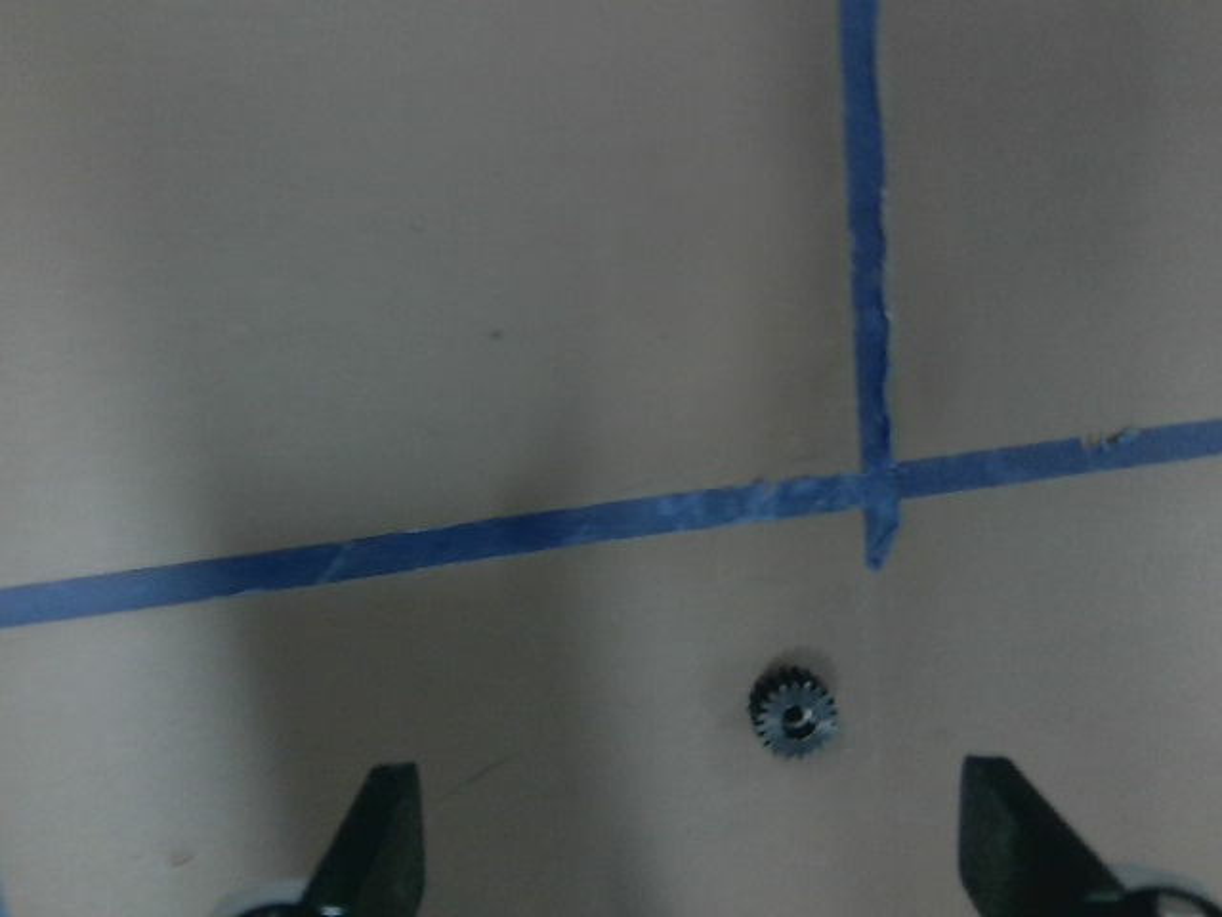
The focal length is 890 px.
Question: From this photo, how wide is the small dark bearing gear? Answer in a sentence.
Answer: The small dark bearing gear measures 0.022 m across.

